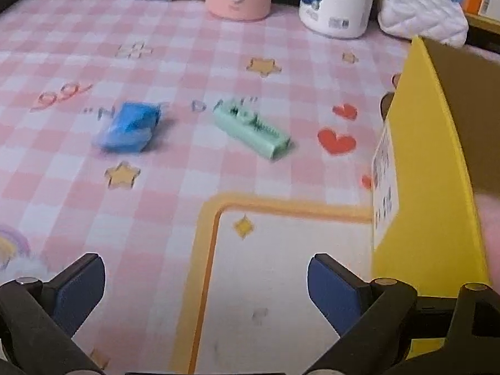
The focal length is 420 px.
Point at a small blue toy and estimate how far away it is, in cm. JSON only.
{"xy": [130, 130], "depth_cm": 31.2}
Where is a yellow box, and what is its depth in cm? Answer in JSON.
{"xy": [465, 127], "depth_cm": 26.7}
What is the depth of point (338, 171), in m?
0.317
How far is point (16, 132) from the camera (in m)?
0.341
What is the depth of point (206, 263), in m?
0.255
